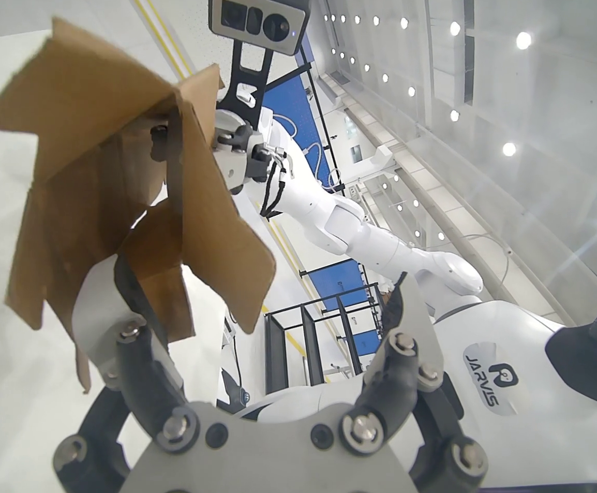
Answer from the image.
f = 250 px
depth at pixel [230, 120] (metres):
0.2
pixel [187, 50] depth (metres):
2.2
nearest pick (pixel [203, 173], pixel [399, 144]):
pixel [203, 173]
